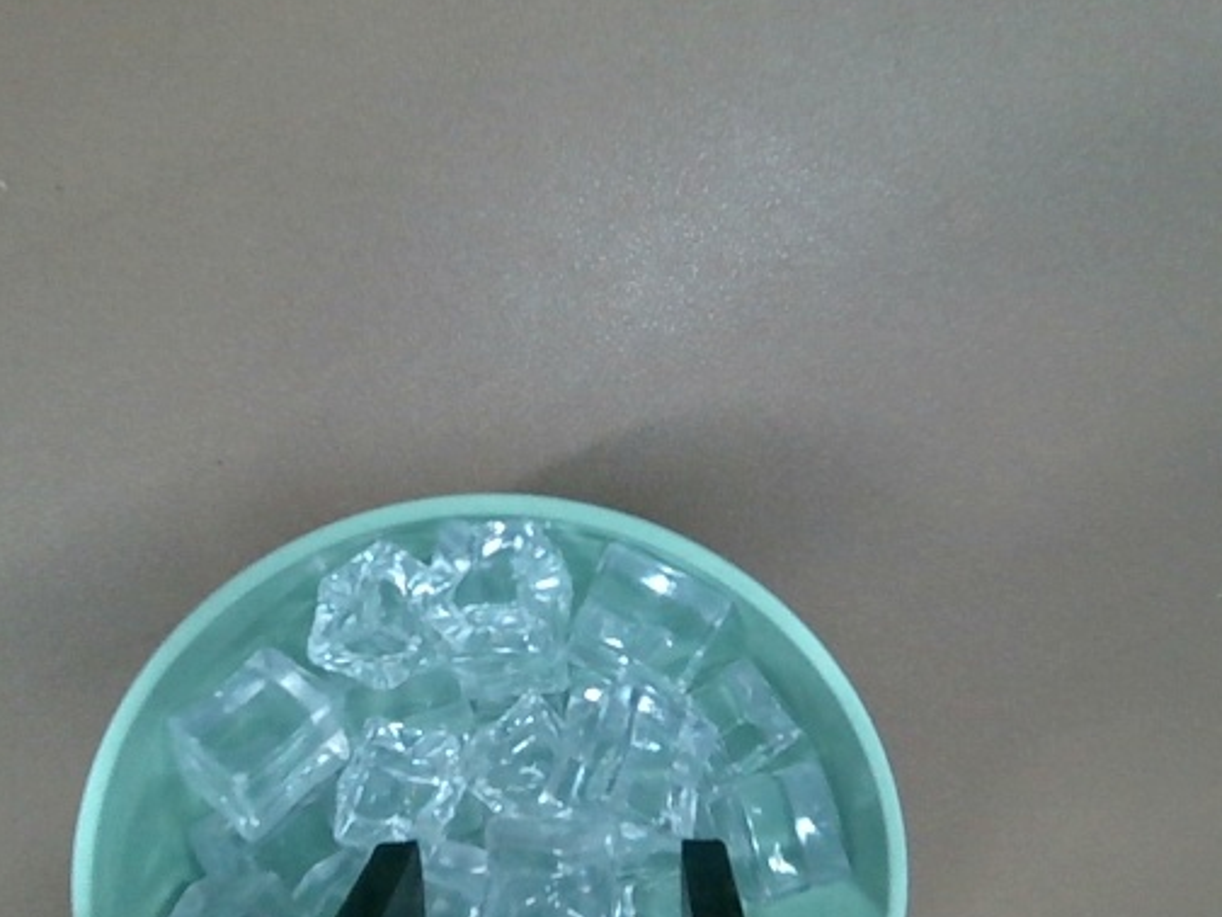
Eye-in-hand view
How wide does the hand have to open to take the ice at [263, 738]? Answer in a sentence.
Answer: The real width of the ice at [263, 738] is roughly 2.8 centimeters.
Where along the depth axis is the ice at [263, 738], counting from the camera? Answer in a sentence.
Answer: Seen from the camera, the ice at [263, 738] lies at a depth of 16.5 centimeters.
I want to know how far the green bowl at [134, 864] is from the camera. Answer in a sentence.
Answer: From where the picture was taken, the green bowl at [134, 864] is about 15.6 centimeters away.
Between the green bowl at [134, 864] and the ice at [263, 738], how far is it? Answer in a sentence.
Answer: The 3D distance between the ice at [263, 738] and the green bowl at [134, 864] comes to 2.8 centimeters.
